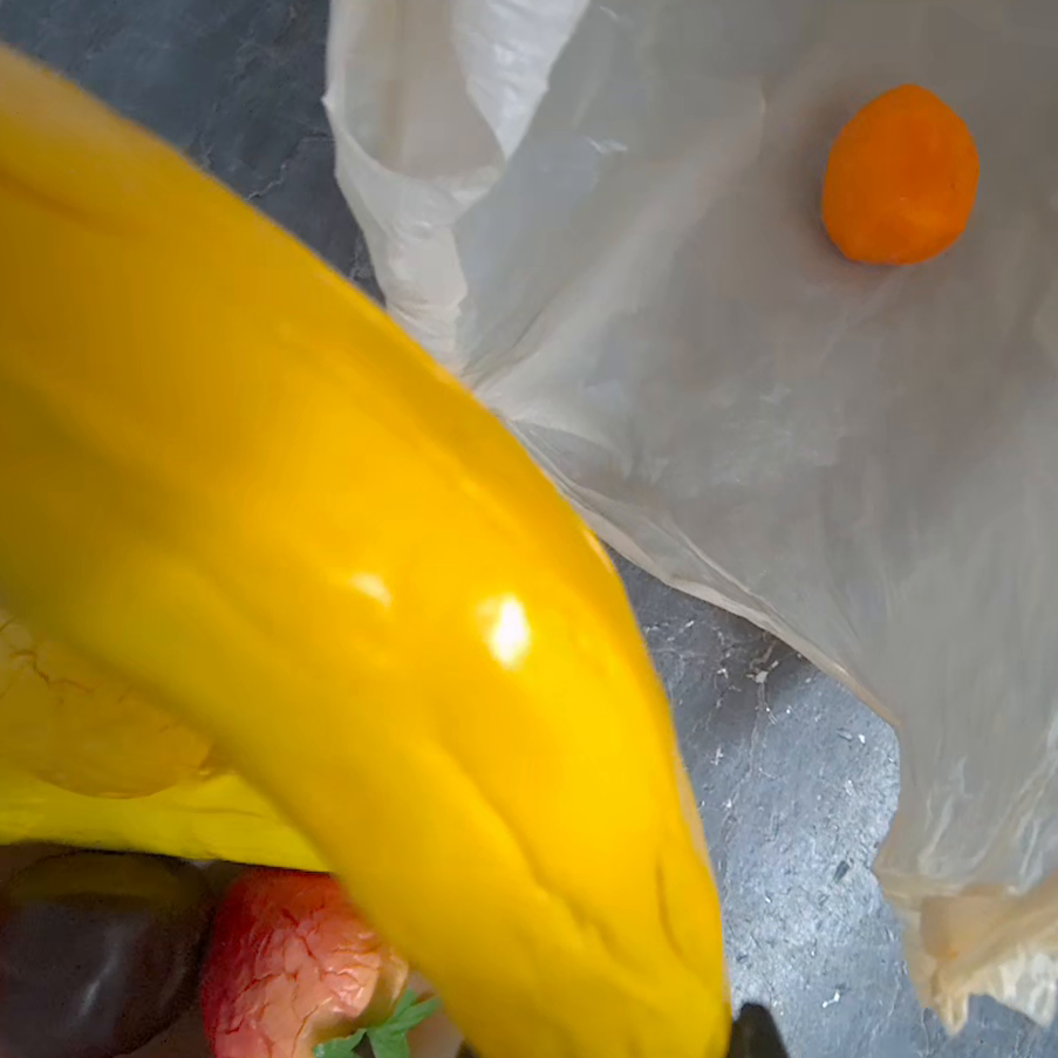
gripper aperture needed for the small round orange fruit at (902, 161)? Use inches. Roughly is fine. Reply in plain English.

A gripper closing on the small round orange fruit at (902, 161) needs an opening of about 2 inches.

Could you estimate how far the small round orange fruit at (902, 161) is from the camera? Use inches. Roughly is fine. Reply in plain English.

The small round orange fruit at (902, 161) is at a depth of 12 inches.

